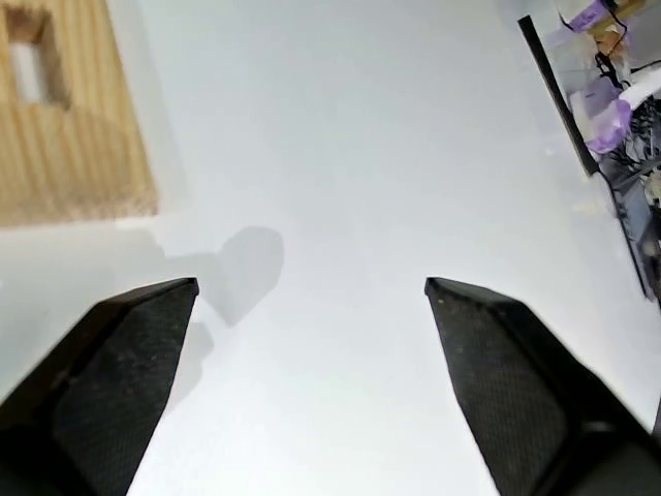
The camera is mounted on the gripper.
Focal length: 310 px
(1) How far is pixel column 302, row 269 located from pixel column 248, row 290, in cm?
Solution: 3 cm.
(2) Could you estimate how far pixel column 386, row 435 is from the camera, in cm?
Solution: 17 cm.
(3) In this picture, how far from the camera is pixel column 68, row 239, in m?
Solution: 0.11 m.
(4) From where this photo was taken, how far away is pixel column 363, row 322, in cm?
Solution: 18 cm.
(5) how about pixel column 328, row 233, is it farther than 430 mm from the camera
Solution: No.
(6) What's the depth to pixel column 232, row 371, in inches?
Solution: 5 in.
